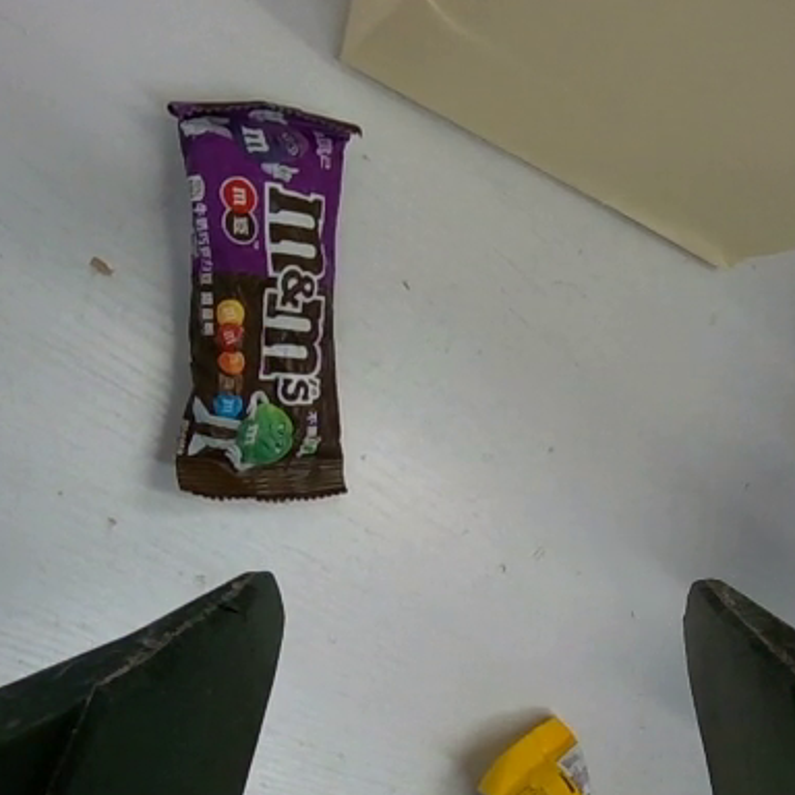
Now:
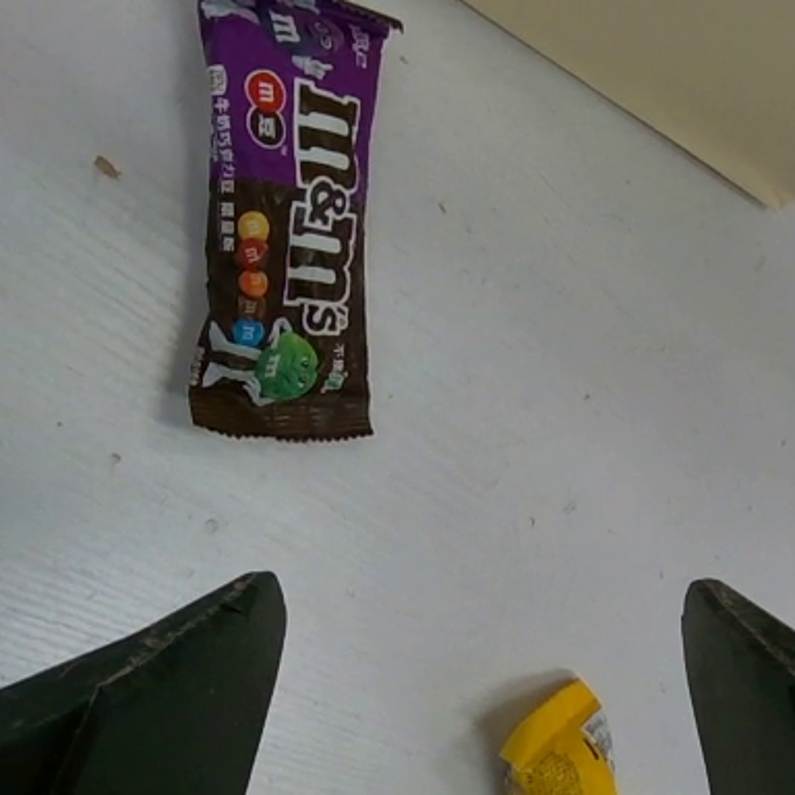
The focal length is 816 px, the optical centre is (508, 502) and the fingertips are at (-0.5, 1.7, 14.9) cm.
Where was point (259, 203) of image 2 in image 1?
[234, 291]
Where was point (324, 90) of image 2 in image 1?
[291, 190]
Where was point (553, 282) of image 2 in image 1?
[513, 347]
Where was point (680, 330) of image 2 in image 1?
[638, 384]
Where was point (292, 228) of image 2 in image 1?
[266, 312]
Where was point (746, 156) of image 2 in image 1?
[690, 224]
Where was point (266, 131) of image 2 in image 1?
[239, 229]
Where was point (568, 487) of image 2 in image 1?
[536, 535]
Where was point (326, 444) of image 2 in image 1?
[303, 502]
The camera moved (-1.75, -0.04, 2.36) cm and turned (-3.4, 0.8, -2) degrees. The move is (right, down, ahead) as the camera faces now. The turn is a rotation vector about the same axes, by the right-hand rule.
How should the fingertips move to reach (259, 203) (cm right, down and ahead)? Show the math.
Same point in image 1: (234, 291)
Lens distortion: small
With the camera's turn undone = (234, 291) rotated by (3.4, -0.8, 2) degrees = (225, 227)
Shift in x = 225 - 259 = -34 px
Pixels from centre = 225 - 508 = -283 px
Depth = (focal length * move right - pixels from centre * move ahead) / shift = (816 * (-1.75) - (-283) * 2.36) / (-34) = (-1428 - (-667.88)) / (-34) = -760.12 / (-34) = 22.4 cm
Right of the camera = (x - centre x) * depth / focal length = (259 - 508) * 22.4 / 816 = -6.8 cm
Down from the camera = (y - centre y) * depth / focal length = (203 - 502) * 22.4 / 816 = -8.2 cm
From the fingertips = (right, down, depth) - fingertips = (-6.8, -8.2, 22.4) - (-0.5, 1.7, 14.9) = (-6.3, -9.9, 7.5) cm
Between the fingers? no
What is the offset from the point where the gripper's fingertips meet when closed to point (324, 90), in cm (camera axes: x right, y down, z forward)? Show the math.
Same point in image 1: (291, 190)
Lens distortion: small
With the camera's turn undone = (291, 190) rotated by (3.4, -0.8, 2) degrees = (285, 124)
Shift in x = 285 - 324 = -39 px
Pixels from centre = 285 - 508 = -223 px
Depth = (focal length * move right - pixels from centre * move ahead) / shift = (816 * (-1.75) - (-223) * 2.36) / (-39) = (-1428 - (-526.28)) / (-39) = -901.72 / (-39) = 23.1 cm
Right of the camera ~ -5.3 cm
Down from the camera ~ -11.8 cm
From the fingertips = (right, down, depth) - fingertips = (-5.3, -11.8, 23.1) - (-0.5, 1.7, 14.9) = (-4.8, -13.5, 8.2) cm
Between the fingers? no
